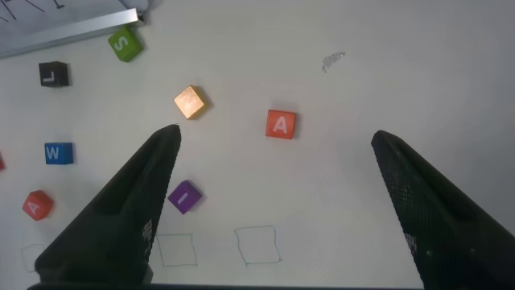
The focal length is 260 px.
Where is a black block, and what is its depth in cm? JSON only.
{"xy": [52, 69], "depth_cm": 33.6}
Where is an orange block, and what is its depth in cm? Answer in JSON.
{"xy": [282, 119], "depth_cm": 28.8}
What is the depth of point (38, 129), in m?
0.369
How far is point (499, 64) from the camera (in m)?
0.260
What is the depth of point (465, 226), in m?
0.070
